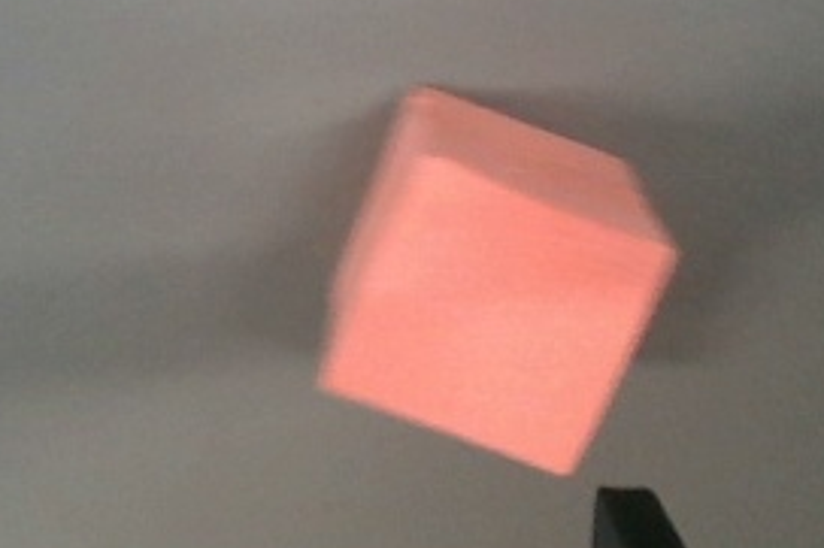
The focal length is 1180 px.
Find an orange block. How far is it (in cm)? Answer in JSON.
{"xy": [510, 261], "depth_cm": 25.3}
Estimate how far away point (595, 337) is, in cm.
25.6
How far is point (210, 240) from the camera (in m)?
0.322
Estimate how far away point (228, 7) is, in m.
0.305
